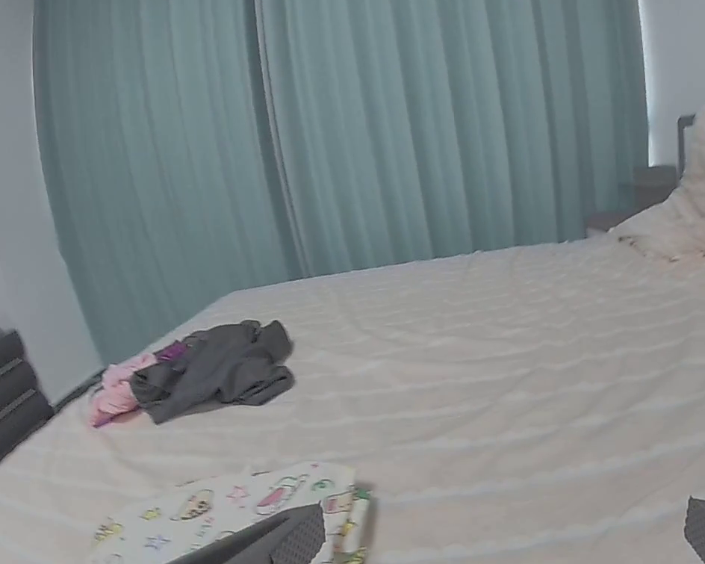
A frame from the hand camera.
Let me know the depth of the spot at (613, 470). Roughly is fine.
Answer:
297 mm
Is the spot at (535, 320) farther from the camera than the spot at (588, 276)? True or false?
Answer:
false
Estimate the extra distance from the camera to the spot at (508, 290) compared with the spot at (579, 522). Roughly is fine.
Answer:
657 mm
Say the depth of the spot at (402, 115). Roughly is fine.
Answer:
1646 mm
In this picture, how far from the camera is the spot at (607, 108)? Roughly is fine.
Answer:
1438 mm
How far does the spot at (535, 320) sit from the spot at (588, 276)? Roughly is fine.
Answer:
307 mm
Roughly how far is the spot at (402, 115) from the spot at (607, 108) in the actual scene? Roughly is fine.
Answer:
943 mm
